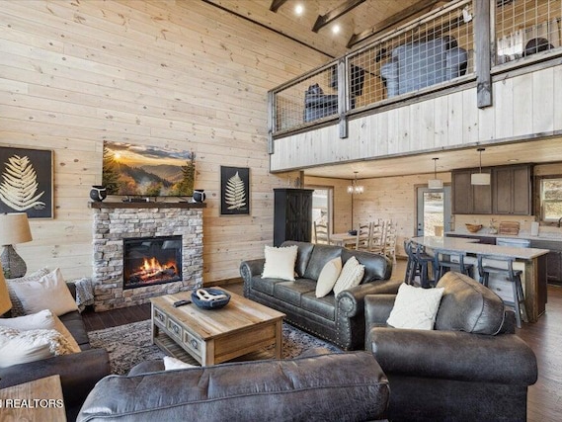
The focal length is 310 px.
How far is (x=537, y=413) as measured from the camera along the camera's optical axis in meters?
2.19

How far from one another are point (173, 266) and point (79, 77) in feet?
10.1

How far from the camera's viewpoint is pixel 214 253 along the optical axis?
19.2ft

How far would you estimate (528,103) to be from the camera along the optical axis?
2897 mm

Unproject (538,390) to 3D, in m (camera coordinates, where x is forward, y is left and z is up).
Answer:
(2.45, -2.07, -1.44)

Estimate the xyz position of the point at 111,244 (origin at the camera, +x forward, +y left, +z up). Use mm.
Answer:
(4598, 2430, -482)

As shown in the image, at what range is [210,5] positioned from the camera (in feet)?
18.7

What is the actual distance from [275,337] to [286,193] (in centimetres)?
357

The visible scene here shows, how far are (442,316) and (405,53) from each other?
329 cm

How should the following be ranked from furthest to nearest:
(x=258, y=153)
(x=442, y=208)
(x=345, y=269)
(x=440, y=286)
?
(x=442, y=208)
(x=258, y=153)
(x=345, y=269)
(x=440, y=286)

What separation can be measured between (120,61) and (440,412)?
567 centimetres

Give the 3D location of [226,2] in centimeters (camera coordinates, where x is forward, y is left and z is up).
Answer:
(586, 100, 386)

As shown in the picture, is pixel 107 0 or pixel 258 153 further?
pixel 258 153

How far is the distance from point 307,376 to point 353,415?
0.18m

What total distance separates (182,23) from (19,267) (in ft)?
14.4

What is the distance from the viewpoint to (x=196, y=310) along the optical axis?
10.1 ft

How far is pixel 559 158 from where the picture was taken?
542cm

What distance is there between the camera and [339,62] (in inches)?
186

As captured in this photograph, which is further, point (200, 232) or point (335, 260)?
point (200, 232)

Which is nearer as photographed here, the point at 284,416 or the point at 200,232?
the point at 284,416

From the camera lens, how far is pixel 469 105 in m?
3.31

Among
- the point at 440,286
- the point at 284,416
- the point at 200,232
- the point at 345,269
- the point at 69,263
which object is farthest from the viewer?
the point at 200,232

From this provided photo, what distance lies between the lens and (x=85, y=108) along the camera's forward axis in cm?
458
